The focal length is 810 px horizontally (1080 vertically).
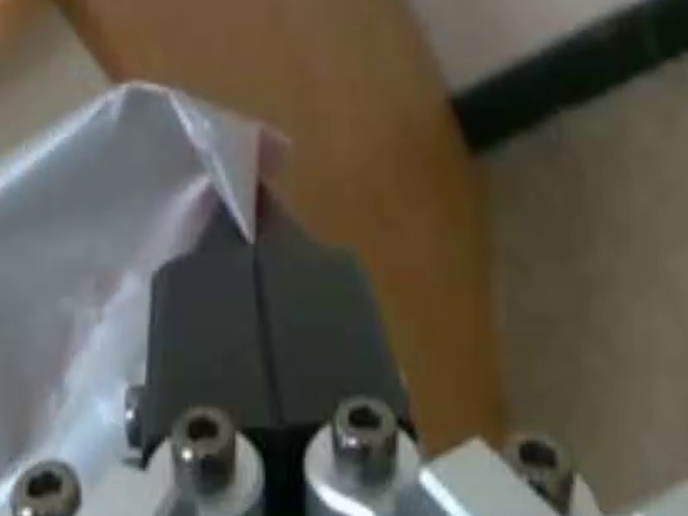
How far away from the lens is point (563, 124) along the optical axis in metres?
0.75

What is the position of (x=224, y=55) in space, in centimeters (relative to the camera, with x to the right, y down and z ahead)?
(-5.7, -7.2, 38.2)

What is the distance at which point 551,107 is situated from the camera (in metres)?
0.75

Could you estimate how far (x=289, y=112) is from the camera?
43.5cm

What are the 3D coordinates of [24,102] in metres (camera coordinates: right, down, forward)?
(-0.132, -0.048, 0.318)

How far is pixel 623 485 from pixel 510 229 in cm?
19.7

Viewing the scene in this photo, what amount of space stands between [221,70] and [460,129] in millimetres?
416

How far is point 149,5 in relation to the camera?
1.080 feet

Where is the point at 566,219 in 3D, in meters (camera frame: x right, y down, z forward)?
(0.176, -0.026, 0.704)

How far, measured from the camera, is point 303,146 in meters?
0.44

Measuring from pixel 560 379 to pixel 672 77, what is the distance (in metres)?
0.22

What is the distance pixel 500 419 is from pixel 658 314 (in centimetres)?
12.3

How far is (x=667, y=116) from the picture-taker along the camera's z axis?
0.70 meters

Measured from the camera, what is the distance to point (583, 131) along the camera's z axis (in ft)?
2.42

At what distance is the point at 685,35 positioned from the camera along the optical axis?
0.71 meters

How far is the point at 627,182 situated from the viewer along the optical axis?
692 mm
